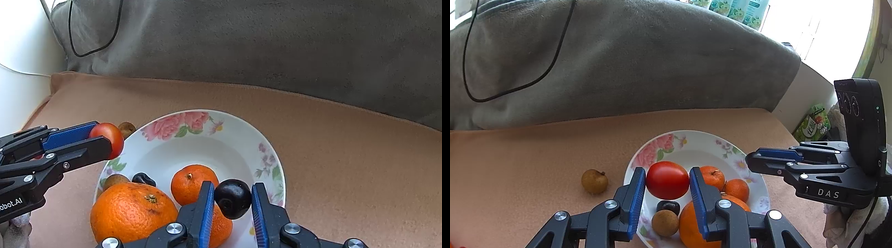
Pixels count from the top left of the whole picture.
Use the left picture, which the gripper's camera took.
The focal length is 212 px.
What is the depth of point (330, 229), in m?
0.149
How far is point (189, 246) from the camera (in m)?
0.071
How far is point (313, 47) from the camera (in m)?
0.178
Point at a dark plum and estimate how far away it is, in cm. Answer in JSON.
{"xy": [233, 199], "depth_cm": 11.3}
